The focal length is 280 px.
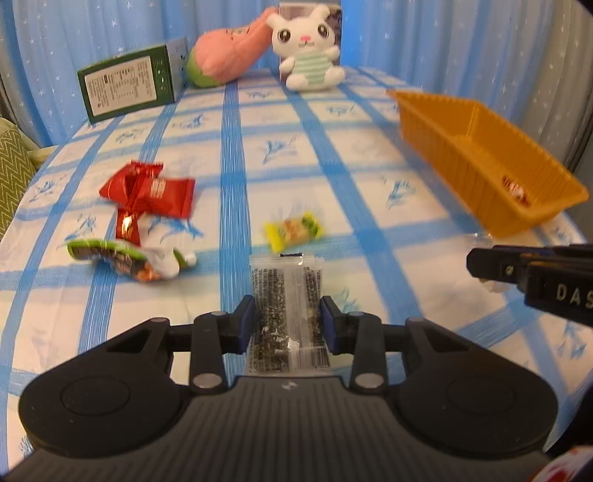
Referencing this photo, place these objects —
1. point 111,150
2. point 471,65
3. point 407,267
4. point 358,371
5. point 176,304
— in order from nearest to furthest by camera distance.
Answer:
point 358,371 < point 176,304 < point 407,267 < point 111,150 < point 471,65

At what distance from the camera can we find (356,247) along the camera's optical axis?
0.23m

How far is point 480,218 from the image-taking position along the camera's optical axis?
9.62 inches

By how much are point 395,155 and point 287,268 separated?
25.3 cm

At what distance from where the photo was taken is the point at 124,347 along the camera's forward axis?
0.07 m

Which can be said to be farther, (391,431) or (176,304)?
(176,304)

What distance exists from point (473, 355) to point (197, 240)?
0.22m

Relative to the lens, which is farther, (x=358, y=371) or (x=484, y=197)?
(x=484, y=197)

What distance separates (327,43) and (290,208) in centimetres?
38.0

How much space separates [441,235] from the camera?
235mm

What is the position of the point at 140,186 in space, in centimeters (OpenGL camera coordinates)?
(-14.4, 4.7, -23.9)

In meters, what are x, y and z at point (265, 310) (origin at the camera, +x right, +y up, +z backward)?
(-0.012, -0.040, -0.143)

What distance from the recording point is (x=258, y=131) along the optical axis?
1.196 feet

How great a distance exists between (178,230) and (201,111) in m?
0.28

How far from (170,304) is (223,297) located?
41 mm

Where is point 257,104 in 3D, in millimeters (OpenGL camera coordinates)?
(-53, 221, -434)

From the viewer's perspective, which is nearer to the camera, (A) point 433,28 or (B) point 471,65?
(A) point 433,28

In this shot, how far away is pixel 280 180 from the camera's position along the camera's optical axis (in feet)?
0.95

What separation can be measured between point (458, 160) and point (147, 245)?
317 mm

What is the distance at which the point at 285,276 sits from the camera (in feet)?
0.51

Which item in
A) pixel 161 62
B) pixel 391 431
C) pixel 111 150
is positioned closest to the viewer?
pixel 391 431

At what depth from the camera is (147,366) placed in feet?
0.20

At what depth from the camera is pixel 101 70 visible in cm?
37.1
